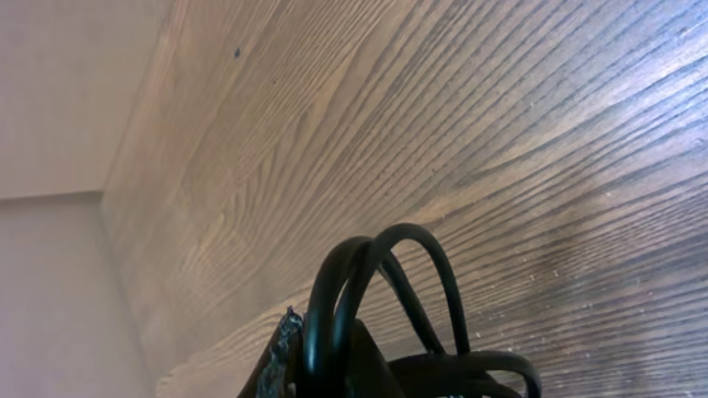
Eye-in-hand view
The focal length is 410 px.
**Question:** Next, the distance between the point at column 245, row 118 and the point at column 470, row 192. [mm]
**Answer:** 244 mm.

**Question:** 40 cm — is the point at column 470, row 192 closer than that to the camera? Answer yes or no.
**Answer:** Yes.

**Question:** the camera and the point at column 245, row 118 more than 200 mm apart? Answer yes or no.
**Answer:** Yes.

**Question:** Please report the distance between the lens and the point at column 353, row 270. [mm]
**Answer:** 93 mm.

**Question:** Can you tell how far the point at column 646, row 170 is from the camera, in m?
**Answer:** 0.184 m.

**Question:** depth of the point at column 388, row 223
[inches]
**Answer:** 11.4 in.

